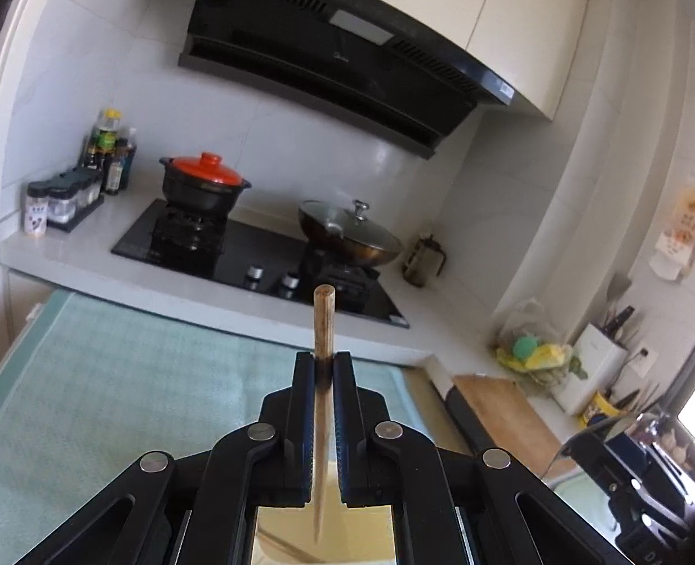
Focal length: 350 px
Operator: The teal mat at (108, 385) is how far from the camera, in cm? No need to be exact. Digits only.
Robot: 41
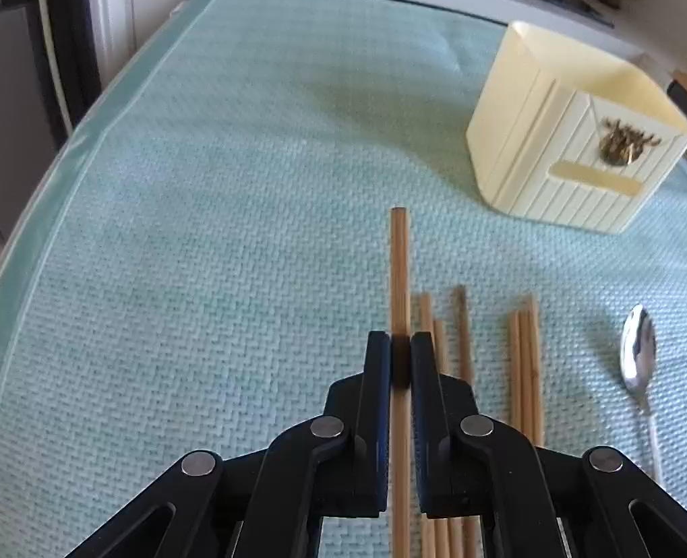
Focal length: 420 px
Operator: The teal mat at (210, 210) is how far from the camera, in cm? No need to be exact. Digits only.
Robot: 28
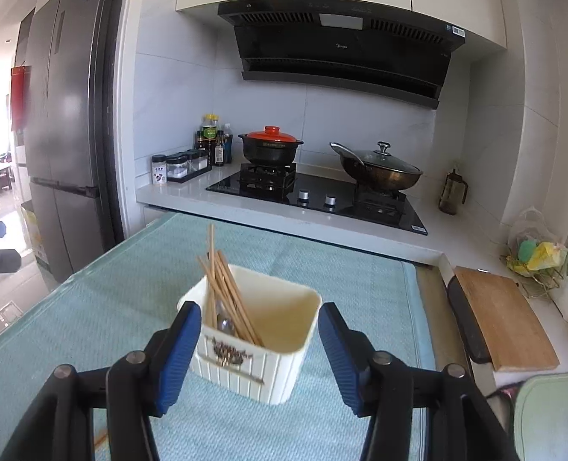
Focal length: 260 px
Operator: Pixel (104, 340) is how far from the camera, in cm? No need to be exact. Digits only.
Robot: 33
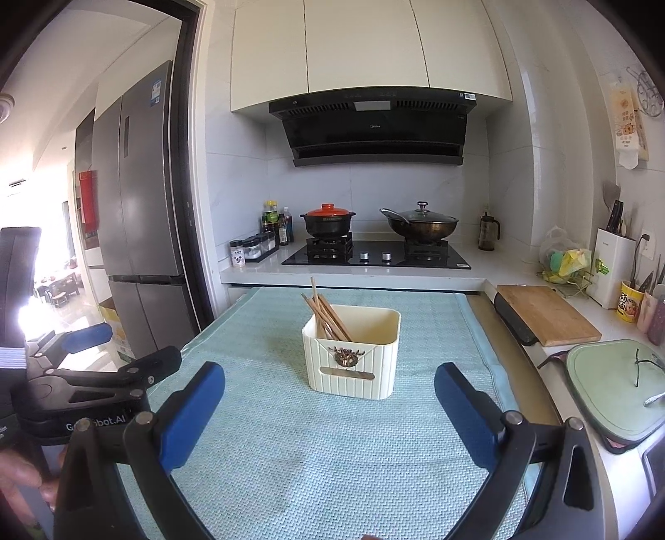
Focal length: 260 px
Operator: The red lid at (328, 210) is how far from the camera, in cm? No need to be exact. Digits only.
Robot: 108
